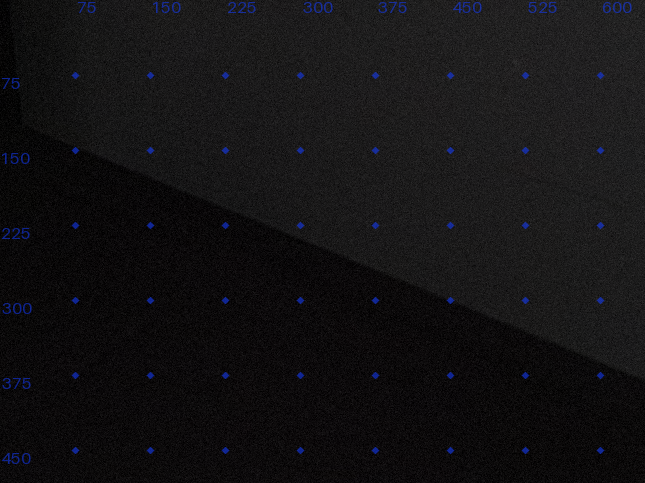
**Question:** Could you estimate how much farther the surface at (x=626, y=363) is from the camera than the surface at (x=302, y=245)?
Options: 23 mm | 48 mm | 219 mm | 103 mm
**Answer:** 219 mm

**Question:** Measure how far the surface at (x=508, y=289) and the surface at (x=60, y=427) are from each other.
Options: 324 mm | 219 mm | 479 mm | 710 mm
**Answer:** 479 mm

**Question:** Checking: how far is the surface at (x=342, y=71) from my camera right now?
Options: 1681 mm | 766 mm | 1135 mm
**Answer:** 766 mm

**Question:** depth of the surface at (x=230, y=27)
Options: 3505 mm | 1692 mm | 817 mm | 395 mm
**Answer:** 817 mm

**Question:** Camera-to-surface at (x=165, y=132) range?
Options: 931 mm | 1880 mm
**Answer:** 931 mm

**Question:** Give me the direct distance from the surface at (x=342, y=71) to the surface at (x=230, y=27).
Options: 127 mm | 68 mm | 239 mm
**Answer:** 127 mm

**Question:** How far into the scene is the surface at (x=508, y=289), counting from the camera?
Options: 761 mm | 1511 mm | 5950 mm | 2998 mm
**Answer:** 761 mm

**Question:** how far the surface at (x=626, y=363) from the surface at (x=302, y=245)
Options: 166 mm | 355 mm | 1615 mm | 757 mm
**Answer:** 355 mm

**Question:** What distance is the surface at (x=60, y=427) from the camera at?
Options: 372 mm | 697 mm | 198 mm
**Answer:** 372 mm

